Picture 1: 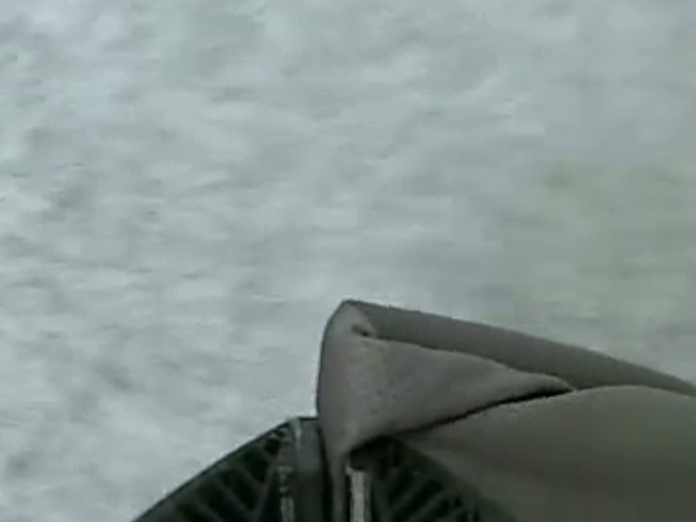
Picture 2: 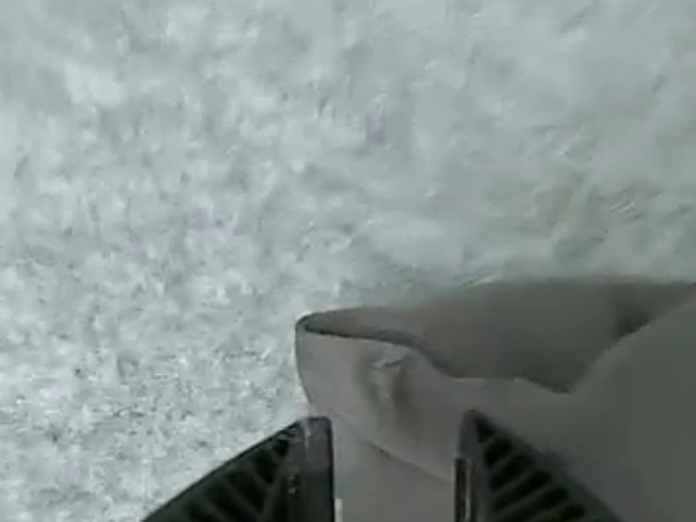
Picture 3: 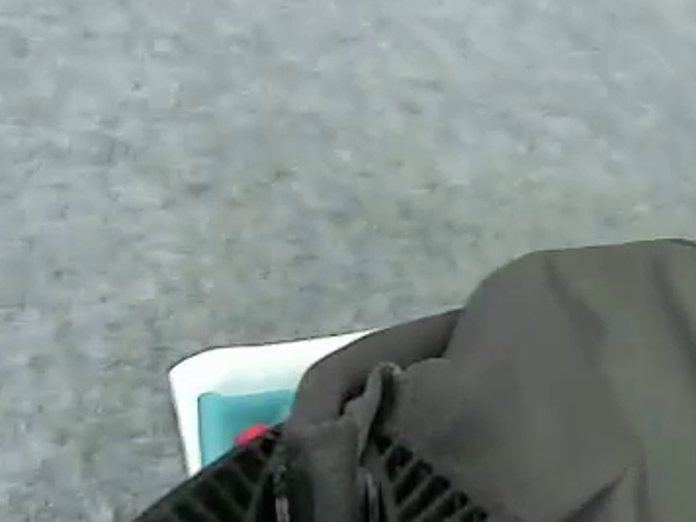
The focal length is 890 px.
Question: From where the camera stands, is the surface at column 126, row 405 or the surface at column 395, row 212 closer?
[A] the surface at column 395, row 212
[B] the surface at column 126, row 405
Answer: B

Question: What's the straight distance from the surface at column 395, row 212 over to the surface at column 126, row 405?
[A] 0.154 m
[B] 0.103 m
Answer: A

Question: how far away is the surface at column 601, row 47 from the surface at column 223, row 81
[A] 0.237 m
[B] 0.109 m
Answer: A

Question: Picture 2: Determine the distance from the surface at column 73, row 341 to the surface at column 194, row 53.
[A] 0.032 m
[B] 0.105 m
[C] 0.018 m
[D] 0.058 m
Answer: D

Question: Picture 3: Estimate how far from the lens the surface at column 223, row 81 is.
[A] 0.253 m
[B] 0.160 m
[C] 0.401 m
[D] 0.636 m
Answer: C

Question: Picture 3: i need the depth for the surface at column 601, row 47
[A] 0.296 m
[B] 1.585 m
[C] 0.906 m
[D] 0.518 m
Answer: D

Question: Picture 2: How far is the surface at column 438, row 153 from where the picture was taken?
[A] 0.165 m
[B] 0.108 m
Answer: A

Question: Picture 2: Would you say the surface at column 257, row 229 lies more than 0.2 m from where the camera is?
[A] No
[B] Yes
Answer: A

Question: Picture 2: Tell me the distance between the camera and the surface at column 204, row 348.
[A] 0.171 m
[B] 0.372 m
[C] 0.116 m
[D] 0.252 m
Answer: A

